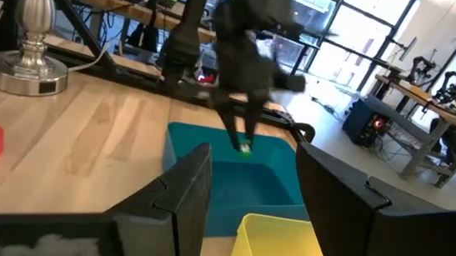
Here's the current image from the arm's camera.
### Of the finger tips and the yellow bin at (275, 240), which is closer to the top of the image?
the finger tips

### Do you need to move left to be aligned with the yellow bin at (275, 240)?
no

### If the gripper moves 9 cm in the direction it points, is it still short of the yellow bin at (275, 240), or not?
yes

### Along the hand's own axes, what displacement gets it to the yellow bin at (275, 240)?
right by 4.5 cm; down by 24.0 cm; forward by 19.1 cm

